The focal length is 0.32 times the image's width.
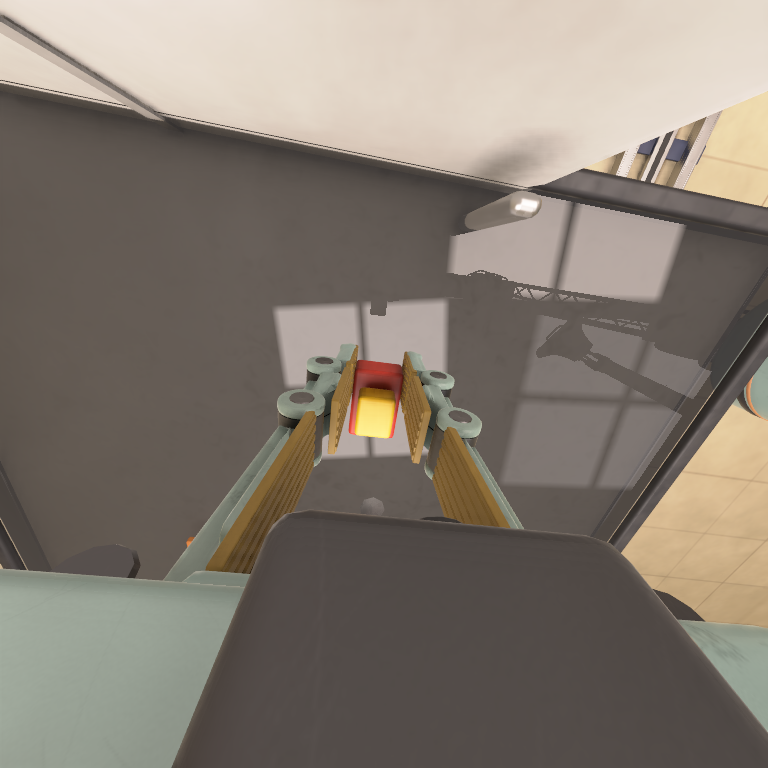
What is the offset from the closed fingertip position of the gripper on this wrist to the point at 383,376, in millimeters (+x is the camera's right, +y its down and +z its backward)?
(3, -2, -1)

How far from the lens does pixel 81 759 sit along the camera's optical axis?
0.024 meters

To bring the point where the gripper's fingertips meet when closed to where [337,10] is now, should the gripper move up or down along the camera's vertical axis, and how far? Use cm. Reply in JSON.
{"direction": "up", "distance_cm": 18.1}

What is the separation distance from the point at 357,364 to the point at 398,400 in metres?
0.041

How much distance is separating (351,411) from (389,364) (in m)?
0.046

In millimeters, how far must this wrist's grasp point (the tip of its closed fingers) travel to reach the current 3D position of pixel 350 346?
32

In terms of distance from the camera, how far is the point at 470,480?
0.330ft

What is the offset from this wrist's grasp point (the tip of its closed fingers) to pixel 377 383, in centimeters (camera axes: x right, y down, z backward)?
(-0.1, 0.3, -0.4)

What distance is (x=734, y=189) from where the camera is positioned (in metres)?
1.095

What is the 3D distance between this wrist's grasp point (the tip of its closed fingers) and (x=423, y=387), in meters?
0.049

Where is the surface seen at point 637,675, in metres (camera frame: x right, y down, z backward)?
(0.015, 0.017, -0.017)

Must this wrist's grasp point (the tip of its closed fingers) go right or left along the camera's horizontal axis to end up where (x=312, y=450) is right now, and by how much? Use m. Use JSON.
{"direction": "left", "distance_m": 0.028}

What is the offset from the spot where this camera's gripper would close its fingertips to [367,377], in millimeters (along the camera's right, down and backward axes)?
(-8, -2, -2)

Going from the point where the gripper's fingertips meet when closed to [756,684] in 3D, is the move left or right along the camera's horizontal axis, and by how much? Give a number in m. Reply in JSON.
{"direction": "right", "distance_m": 0.049}

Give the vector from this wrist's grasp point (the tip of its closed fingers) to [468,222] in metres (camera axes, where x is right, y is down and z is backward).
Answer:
(0.113, -0.206, -0.169)

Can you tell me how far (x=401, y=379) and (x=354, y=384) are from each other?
0.034 meters

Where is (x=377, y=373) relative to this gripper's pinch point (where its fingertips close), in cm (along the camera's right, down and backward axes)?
(-0.1, -0.4, -0.1)

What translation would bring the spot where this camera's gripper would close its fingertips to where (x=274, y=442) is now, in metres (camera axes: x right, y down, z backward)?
(-0.040, 0.026, 0.091)

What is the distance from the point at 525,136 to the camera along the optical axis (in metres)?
0.235

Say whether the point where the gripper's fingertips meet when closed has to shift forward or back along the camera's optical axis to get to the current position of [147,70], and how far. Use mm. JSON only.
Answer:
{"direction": "forward", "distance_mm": 33}
